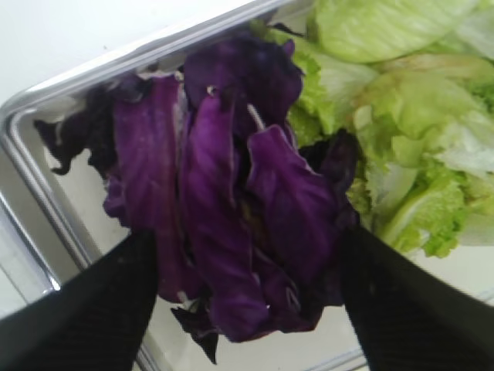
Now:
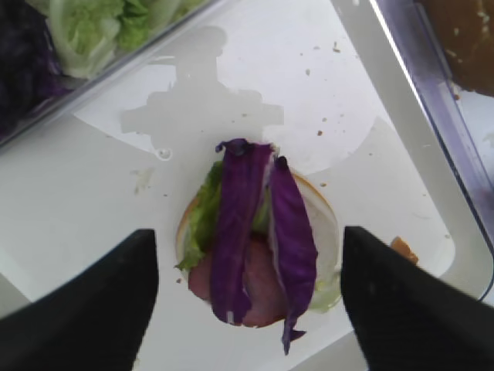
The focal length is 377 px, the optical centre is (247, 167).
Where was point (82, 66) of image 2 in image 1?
hidden
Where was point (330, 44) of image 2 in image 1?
out of view
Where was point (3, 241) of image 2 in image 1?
out of view
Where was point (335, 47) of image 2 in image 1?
out of view
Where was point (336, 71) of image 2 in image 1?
out of view
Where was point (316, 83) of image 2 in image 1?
out of view
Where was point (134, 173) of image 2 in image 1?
hidden
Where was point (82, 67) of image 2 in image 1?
hidden
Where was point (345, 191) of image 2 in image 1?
out of view
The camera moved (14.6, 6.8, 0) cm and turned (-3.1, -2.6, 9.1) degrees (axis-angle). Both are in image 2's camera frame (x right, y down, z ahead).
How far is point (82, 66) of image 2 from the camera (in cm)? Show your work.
Same point in image 1: hidden, so can't triangulate
Depth by eye ≈ 16.6 cm
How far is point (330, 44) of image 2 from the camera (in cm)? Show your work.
Same point in image 1: out of view, so can't triangulate
Depth by eye ≈ 19.8 cm
